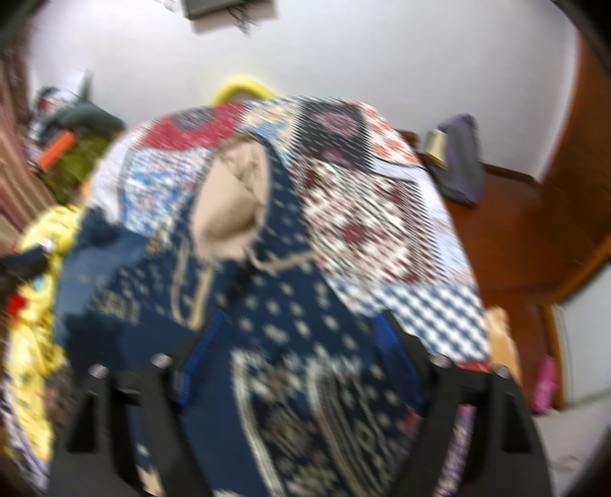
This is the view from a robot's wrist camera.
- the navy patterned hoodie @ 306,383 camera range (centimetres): 17.6
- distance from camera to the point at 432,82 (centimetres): 85.6
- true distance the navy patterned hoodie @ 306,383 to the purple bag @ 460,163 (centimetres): 122.4
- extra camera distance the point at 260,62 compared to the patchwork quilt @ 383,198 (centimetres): 49.7
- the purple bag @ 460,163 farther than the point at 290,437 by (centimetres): 80.3
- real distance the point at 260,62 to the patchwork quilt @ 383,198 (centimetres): 100.4
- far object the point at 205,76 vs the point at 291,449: point at 205,76
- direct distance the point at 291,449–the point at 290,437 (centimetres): 1.1
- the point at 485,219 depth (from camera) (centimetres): 99.4
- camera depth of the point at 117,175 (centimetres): 36.2
